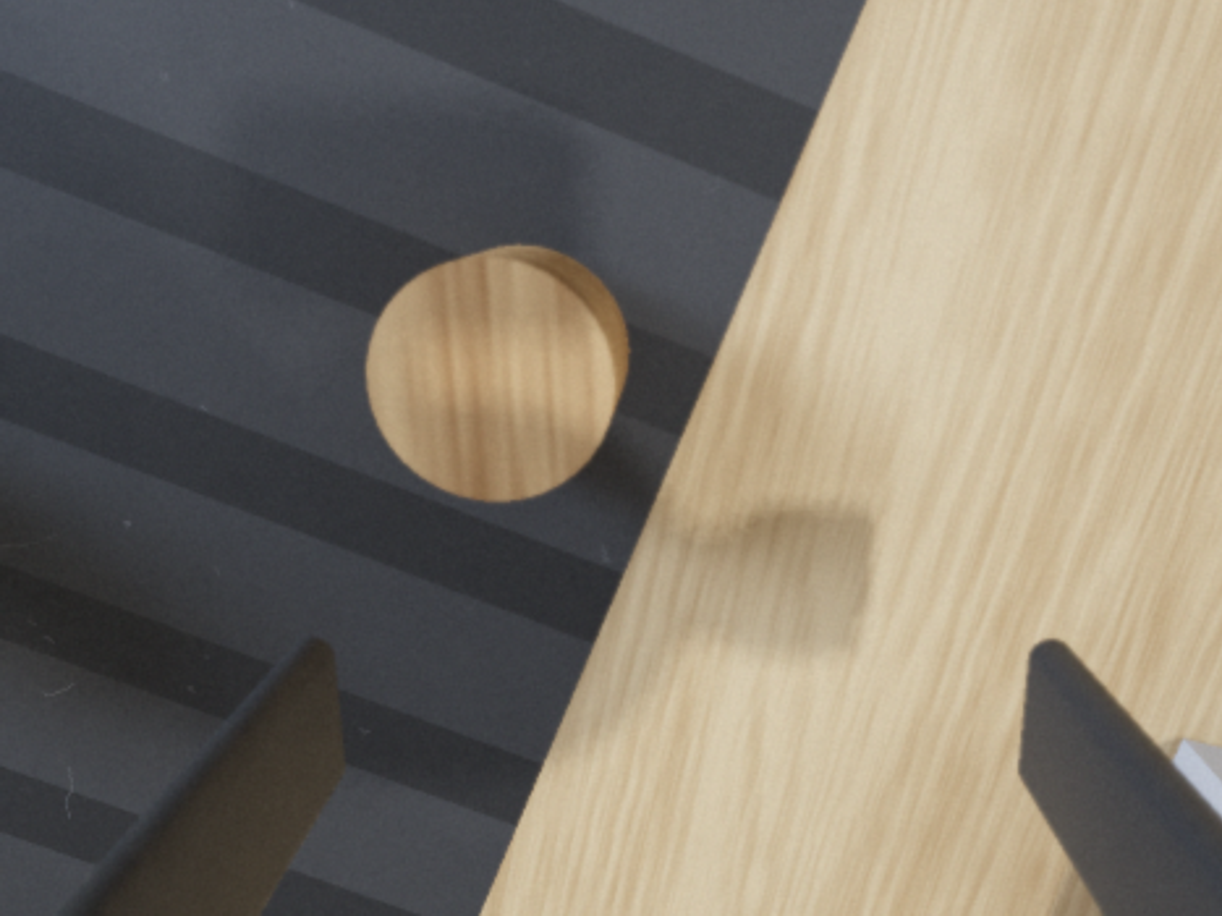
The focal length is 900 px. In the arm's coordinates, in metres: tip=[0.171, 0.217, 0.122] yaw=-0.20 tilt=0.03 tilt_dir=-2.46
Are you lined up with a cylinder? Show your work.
Cylinder: at (498, 372)
Spot straight below the gripper: (686, 544)
Error right in the picture: about -0.027 m
Error up in the picture: about 0.037 m
Picture right, in the arm's axes = (cos(yaw), sin(yaw)) = (cos(-0.20), sin(-0.20)) = (0.980, -0.199)
Picture up, in the arm's axes = (-sin(yaw), cos(yaw)) = (0.199, 0.980)
Move = error right * picture right + error up * picture up = -0.027 * (0.980, -0.199) + 0.037 * (0.199, 0.980) = (-0.019, 0.042) m
Goal = tip + move = (0.171, 0.217) + (-0.019, 0.042) = (0.152, 0.259) m
Length of the move = sqrt((-0.019)^2 + 0.042^2) = 0.046 m
Lined up (within 0.02 m)? 0.046 >= 0.02, so no
